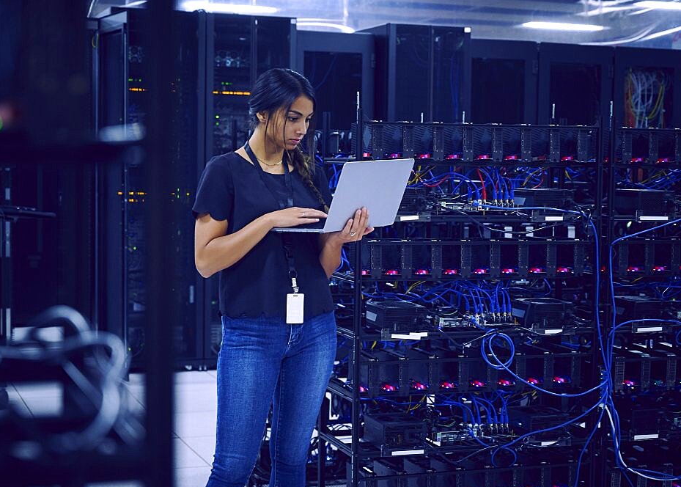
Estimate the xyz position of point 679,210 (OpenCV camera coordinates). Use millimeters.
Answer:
(1417, -136, 3714)

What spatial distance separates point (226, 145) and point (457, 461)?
11.1 feet

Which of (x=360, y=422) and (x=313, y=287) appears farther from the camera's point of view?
(x=360, y=422)

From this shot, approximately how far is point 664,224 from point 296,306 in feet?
6.28

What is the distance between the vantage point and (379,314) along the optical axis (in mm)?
3324

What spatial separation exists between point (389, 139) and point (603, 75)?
175 inches

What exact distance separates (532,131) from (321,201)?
4.26 ft

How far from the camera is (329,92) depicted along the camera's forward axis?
661 centimetres

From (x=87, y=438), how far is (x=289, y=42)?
18.4 ft

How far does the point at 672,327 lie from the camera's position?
3.70m

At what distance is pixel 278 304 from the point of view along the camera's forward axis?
2.42 m

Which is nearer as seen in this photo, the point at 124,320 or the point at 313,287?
the point at 313,287

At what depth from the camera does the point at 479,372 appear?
11.3 ft

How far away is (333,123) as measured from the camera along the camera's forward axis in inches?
262

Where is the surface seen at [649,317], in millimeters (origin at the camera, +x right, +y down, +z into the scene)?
(1275, 307, 3664)

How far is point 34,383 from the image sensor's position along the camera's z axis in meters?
1.09

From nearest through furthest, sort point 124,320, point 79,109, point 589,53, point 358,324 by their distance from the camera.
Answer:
point 79,109 → point 358,324 → point 124,320 → point 589,53

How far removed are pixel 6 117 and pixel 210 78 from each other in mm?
5418

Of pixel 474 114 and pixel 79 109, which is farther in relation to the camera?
pixel 474 114

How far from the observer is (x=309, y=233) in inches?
99.6

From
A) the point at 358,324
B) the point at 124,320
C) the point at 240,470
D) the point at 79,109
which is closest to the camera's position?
the point at 79,109

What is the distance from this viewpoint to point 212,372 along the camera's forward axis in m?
6.57

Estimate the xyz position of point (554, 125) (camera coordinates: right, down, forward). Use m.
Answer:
(0.88, -0.48, 3.65)
